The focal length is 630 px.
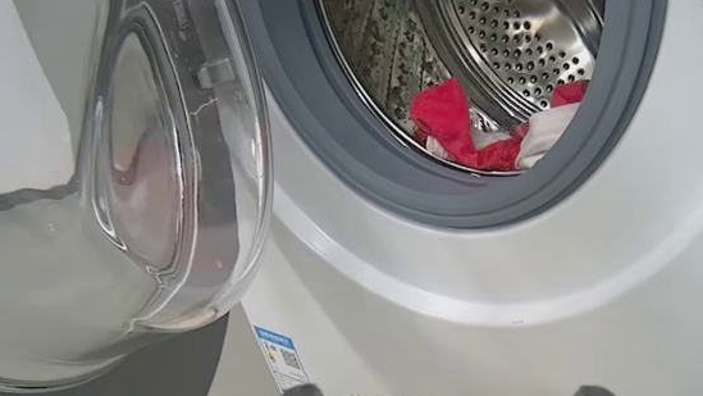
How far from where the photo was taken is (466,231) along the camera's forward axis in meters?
0.48

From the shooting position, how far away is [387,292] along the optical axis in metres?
0.54

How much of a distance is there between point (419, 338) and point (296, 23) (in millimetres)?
279

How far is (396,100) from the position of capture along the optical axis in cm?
58.2

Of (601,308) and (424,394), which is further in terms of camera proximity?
(424,394)

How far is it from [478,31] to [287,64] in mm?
293

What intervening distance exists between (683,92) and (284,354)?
1.676 feet

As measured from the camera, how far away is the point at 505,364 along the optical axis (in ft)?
1.60

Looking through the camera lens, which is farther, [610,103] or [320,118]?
[320,118]

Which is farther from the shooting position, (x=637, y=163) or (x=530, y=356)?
(x=530, y=356)

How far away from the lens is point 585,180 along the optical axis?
39.5 centimetres

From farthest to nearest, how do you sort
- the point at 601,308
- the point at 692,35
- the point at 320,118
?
the point at 320,118 → the point at 601,308 → the point at 692,35

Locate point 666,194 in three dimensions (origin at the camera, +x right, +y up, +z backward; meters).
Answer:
(0.183, 0.003, -0.357)

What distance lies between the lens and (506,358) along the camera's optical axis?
0.48 metres

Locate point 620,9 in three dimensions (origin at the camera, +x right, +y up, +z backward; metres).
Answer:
(0.139, 0.097, -0.332)

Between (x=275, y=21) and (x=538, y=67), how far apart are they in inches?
12.53

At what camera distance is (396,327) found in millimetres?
556

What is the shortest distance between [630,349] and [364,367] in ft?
0.96

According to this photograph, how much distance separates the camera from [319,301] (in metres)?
0.61

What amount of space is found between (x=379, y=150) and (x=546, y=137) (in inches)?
5.50

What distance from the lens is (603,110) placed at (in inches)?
14.17

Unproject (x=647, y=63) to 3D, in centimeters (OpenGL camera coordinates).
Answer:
(15.9, 7.2, -34.0)

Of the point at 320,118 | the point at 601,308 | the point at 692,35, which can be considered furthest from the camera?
the point at 320,118
